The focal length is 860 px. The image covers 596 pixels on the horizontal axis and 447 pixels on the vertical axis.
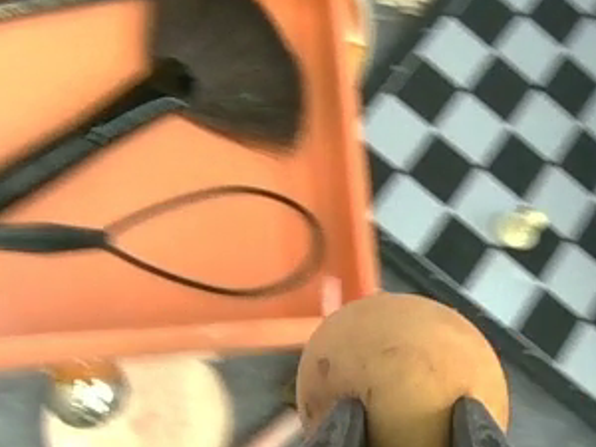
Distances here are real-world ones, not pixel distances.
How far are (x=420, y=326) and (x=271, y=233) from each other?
0.18 metres

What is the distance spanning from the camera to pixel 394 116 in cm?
51.2

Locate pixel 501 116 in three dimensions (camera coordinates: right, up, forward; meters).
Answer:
(0.127, 0.066, 0.527)

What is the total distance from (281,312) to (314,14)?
0.359 ft

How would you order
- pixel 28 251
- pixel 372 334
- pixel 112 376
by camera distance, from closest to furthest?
1. pixel 372 334
2. pixel 28 251
3. pixel 112 376

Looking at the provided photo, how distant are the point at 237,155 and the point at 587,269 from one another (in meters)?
0.28

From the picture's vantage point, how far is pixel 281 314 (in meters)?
0.31

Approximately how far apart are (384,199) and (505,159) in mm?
84

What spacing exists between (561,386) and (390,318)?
373 millimetres

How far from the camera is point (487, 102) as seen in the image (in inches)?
20.79

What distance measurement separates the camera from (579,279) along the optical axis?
50.5 centimetres

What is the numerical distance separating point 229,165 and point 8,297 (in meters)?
0.09

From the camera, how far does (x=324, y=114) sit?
0.32 metres

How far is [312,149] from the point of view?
1.057 ft

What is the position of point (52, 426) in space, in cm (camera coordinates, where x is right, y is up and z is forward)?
(-11.8, -10.0, 43.1)

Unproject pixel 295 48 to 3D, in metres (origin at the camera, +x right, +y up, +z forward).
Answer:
(0.000, 0.064, 0.329)

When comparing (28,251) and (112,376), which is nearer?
(28,251)

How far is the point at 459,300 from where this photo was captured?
0.48 meters

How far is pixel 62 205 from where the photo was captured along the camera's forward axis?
0.30 m

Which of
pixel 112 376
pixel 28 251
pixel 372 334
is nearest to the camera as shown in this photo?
pixel 372 334

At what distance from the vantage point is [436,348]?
139 mm
